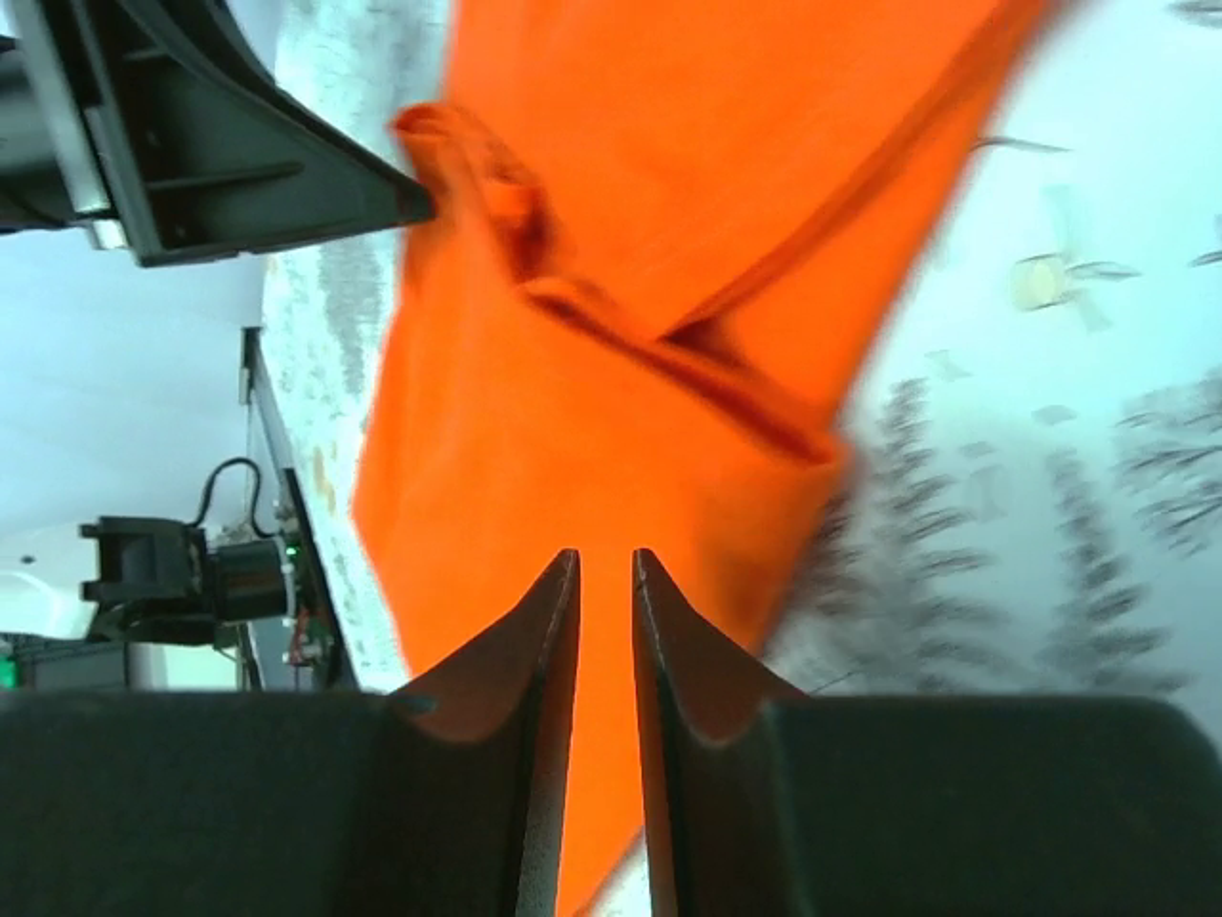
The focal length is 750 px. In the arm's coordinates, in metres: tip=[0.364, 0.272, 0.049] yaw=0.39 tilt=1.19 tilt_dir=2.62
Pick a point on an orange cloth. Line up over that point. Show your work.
Orange cloth: at (694, 191)
Going straight down, the gripper lands at: (715, 550)
Gap right in the image ≈ -0.006 m
Gap up in the image ≈ 0.079 m
Image right, in the arm's axes = (cos(yaw), sin(yaw)) = (cos(0.39), sin(0.39)) = (0.925, 0.380)
Image up, in the arm's axes = (-sin(yaw), cos(yaw)) = (-0.380, 0.925)
Move = gap right × image right + gap up × image up = -0.006 × (0.925, 0.380) + 0.079 × (-0.380, 0.925) = (-0.036, 0.071) m
New position = tip + move = (0.364, 0.272) + (-0.036, 0.071) = (0.328, 0.343) m
Distance to move = √((-0.036)² + 0.071²) = 0.080 m
Already lined up (within 0.02 m)? 0.080 ≥ 0.02, so no
